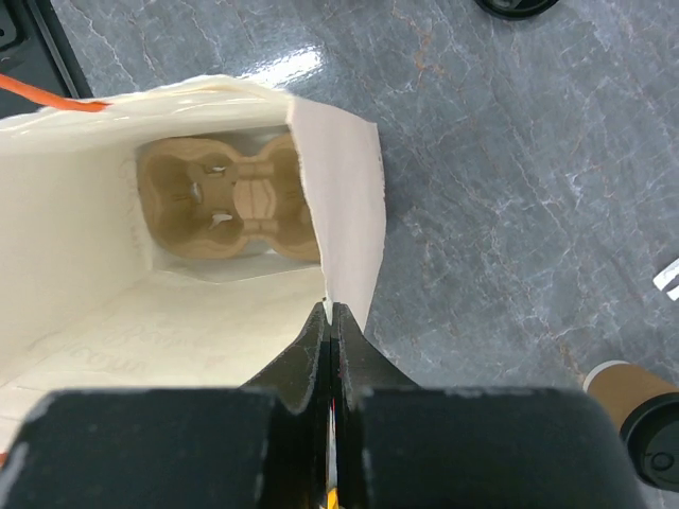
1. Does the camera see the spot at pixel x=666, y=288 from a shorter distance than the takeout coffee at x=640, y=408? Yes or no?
No.
